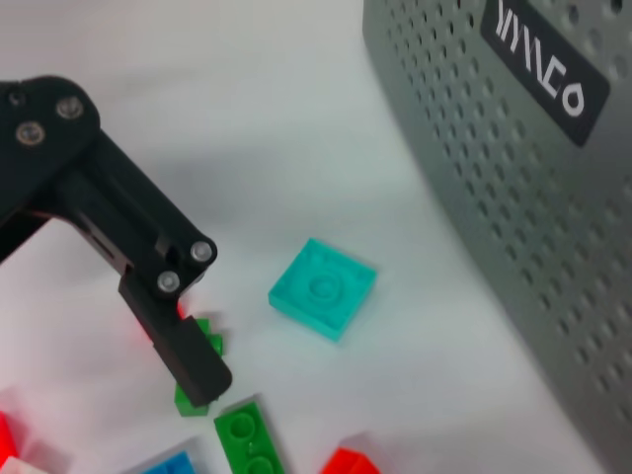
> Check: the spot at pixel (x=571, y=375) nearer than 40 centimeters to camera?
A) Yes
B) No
A)
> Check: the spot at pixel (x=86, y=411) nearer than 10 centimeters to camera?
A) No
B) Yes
A)
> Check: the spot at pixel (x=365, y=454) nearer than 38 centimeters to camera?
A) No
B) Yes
B)
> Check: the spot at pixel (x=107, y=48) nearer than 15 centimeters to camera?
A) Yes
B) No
B)
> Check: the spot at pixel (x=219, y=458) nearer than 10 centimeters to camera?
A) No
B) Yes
A)
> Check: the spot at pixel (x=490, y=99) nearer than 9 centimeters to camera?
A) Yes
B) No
B)
